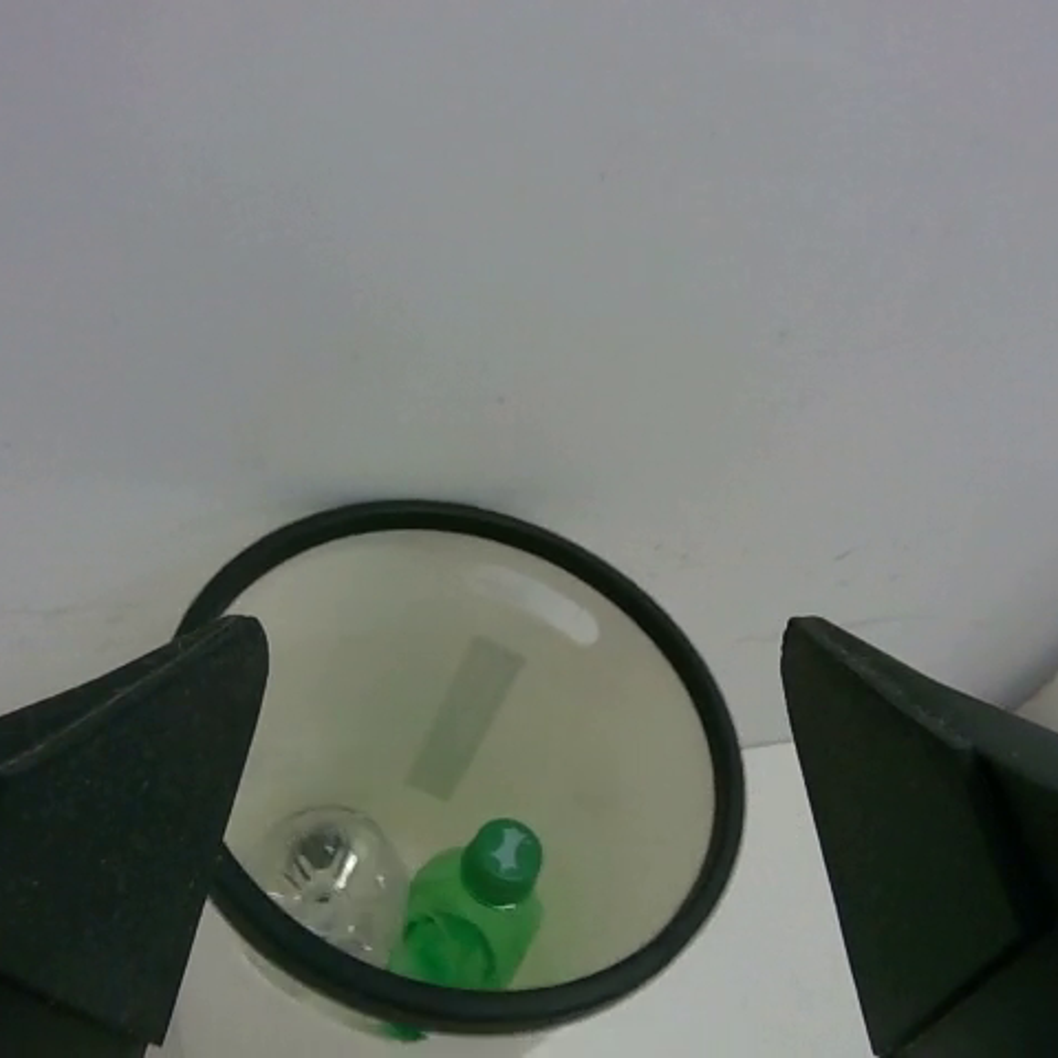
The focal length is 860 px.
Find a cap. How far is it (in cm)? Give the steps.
Position in the image: (501, 860)
Edge pixels: (501, 818), (501, 904)
Size in the image = 904 - 818 = 86 px
True size: about 3.2 cm
Distance = focal length * true size / size in the image = 860 * 3.2 / 86 = 32.0 cm
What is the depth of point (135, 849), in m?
0.10
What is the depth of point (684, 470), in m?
0.39
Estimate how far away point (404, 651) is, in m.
0.38
